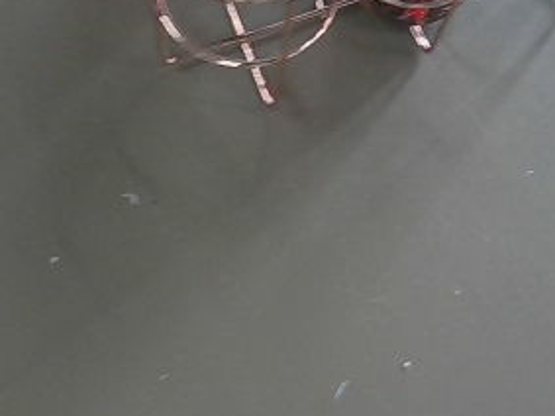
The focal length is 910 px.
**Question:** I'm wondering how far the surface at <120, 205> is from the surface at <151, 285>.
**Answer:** ~1.4 in.

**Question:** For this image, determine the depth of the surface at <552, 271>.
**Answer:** ~15.6 in.

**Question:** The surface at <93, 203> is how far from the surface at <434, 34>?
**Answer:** ~6.8 in.

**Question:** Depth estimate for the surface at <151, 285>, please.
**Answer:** ~14.9 in.

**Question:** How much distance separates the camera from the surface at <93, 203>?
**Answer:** ~15.1 in.

